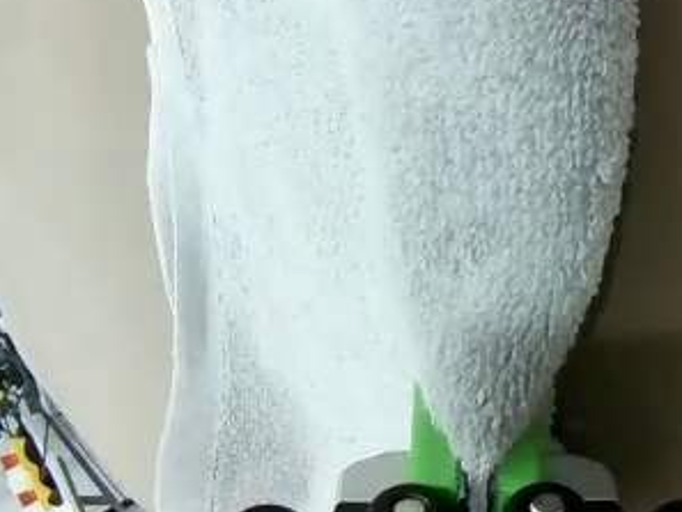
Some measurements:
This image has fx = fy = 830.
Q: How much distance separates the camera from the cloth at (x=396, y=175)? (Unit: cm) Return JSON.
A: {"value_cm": 13.5}
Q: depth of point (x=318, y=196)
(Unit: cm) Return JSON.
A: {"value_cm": 18.0}
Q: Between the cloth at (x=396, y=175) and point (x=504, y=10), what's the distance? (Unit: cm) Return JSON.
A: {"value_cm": 3.4}
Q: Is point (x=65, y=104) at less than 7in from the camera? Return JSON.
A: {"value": false}
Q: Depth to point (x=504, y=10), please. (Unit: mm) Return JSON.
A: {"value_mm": 114}
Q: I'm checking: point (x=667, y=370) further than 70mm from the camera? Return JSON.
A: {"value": true}
